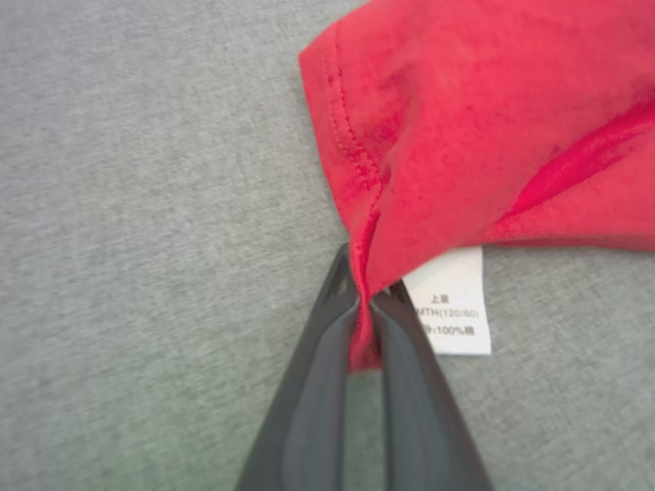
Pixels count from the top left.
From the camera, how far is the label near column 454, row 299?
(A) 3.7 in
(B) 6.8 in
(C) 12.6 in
(A)
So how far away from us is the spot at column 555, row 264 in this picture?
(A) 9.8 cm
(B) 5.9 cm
(A)
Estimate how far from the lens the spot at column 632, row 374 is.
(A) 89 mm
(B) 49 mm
(A)
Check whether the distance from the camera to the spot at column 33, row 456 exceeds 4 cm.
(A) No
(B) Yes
(B)
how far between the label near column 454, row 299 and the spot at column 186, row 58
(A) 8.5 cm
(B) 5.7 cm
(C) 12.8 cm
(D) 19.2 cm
(C)
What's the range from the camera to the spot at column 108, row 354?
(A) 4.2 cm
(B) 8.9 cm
(B)
